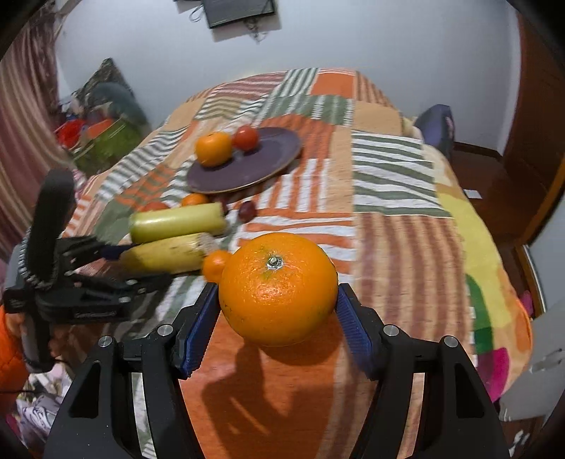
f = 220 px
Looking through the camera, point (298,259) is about 0.10m away.
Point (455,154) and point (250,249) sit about 1.92m from each other.
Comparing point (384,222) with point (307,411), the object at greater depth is point (384,222).
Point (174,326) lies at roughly 0.07m from the camera.
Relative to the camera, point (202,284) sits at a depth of 0.19m.
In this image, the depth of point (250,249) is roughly 0.11m.
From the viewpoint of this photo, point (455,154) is 1.20m away.
